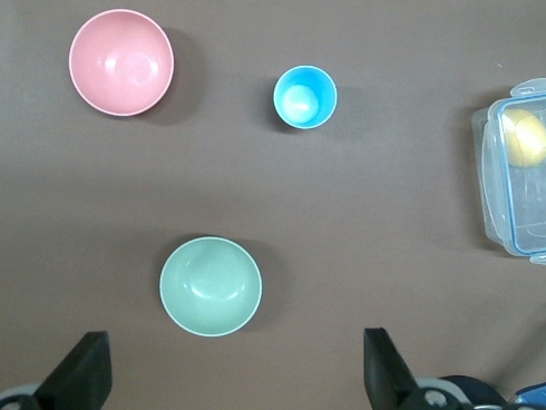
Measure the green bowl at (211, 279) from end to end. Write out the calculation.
Physical size ~ 14.0 cm
Endpoints: (159, 286), (261, 286)
Size in the image = 261 - 159 = 102 px
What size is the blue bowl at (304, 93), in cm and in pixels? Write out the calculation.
Physical size ~ 8.6 cm
Endpoints: (283, 119), (327, 75)
Size in the image = sqrt((327 - 283)**2 + (119 - 75)**2) = 62 px
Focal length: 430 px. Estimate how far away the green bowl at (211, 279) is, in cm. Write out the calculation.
Depth = focal length * physical size / size in the image = 430 * 14.0 / 102 = 59.0 cm
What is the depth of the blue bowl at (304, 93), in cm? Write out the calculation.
Depth = focal length * physical size / size in the image = 430 * 8.6 / 62 = 59.6 cm
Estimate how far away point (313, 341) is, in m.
0.627
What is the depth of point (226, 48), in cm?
60.4
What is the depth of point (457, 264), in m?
0.620
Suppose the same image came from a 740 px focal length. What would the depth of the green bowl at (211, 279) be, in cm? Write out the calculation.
Depth = focal length * physical size / size in the image = 740 * 14.0 / 102 = 101.6 cm
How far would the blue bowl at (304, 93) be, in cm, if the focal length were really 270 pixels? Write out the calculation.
Depth = focal length * physical size / size in the image = 270 * 8.6 / 62 = 37.5 cm
